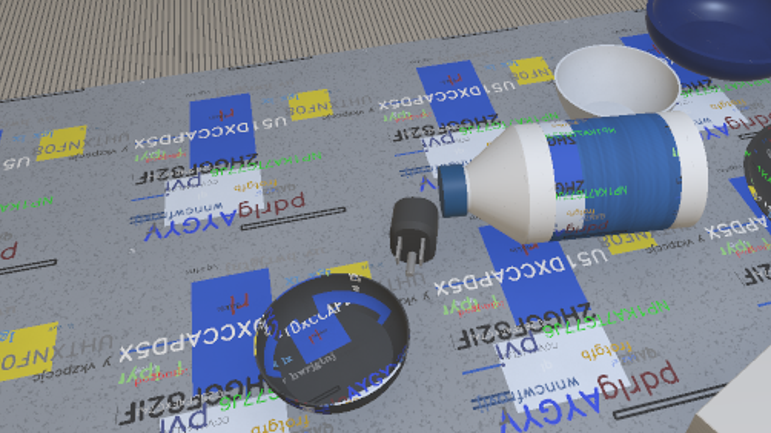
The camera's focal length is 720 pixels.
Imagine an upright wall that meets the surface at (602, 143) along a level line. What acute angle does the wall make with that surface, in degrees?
77
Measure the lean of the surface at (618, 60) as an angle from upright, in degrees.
21
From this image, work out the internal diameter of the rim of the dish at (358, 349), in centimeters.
7.4
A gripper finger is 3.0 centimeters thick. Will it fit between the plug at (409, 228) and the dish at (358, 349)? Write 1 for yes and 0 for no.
0
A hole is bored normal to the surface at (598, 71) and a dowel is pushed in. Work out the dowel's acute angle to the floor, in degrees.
28
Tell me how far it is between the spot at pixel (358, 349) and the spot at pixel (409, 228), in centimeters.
6.9
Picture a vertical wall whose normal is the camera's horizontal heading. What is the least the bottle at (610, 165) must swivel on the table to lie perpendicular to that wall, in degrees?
89
